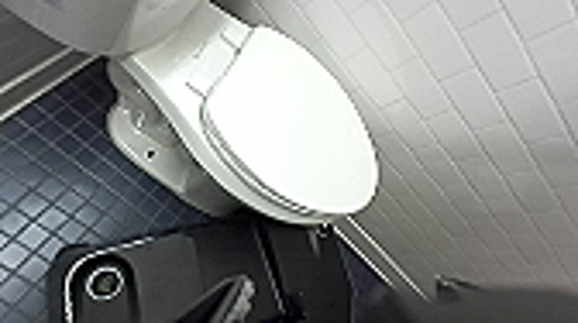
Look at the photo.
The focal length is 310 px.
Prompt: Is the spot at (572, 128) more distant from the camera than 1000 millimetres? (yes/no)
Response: No

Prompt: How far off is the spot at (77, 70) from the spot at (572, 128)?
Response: 1212 millimetres

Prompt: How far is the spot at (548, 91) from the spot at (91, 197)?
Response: 1061 millimetres

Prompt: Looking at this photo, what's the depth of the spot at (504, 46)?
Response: 572 millimetres

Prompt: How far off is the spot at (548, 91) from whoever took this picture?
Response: 591 millimetres

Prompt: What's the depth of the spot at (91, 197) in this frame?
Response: 804 millimetres

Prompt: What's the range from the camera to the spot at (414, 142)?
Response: 828 millimetres

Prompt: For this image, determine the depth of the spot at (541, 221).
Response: 825 millimetres

